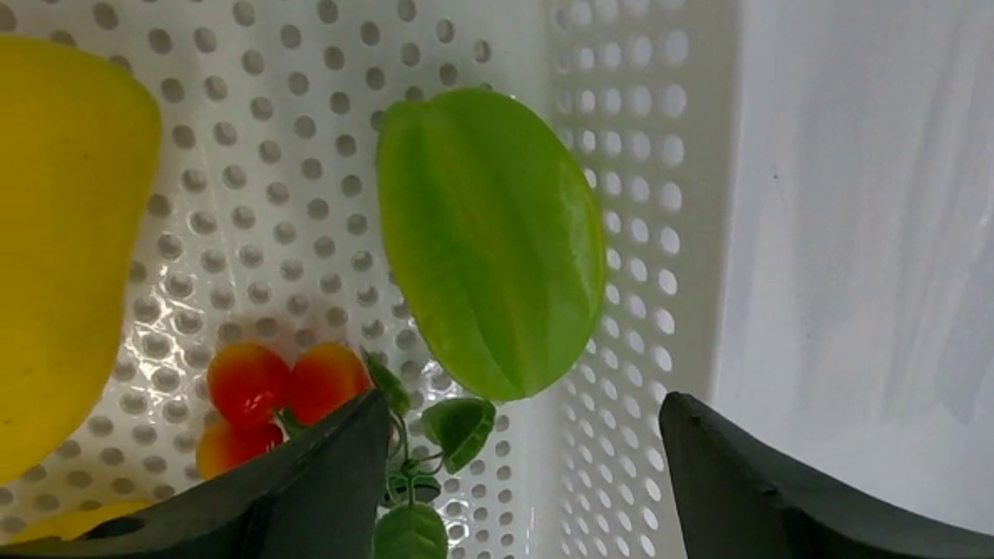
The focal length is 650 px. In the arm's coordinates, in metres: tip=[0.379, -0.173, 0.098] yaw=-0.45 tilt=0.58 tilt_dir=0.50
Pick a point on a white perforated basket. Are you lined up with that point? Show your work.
White perforated basket: pixel (276, 34)
Where the gripper would land: (484, 346)
Error right in the picture: about -0.044 m
Error up in the picture: about 0.080 m
Picture right, in the arm's axes = (cos(yaw), sin(yaw)) = (cos(-0.45), sin(-0.45)) = (0.900, -0.435)
Picture up, in the arm's axes = (-sin(yaw), cos(yaw)) = (0.435, 0.900)
Move = error right * picture right + error up * picture up = -0.044 * (0.900, -0.435) + 0.080 * (0.435, 0.900) = (-0.005, 0.091) m
Target = tip + move = (0.379, -0.173) + (-0.005, 0.091) = (0.374, -0.082) m
Distance to move = sqrt((-0.005)^2 + 0.091^2) = 0.091 m
Lined up (within 0.02 m)? 0.091 >= 0.02, so no
